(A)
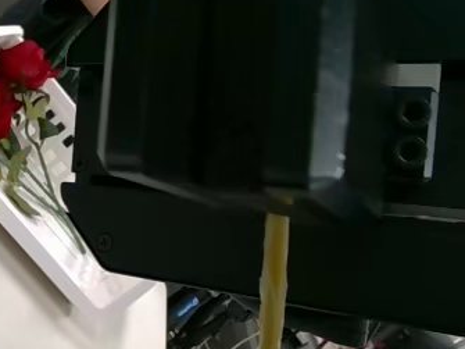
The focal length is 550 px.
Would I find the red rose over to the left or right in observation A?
left
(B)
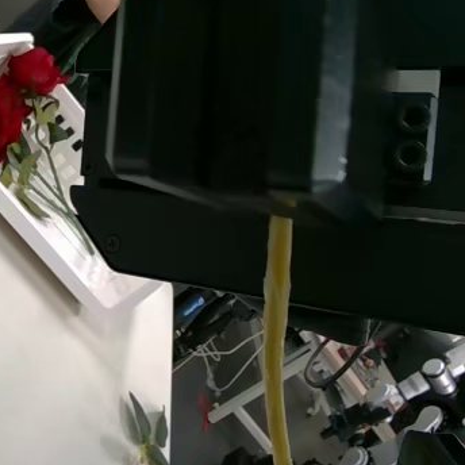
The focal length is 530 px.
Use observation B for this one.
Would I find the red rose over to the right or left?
left
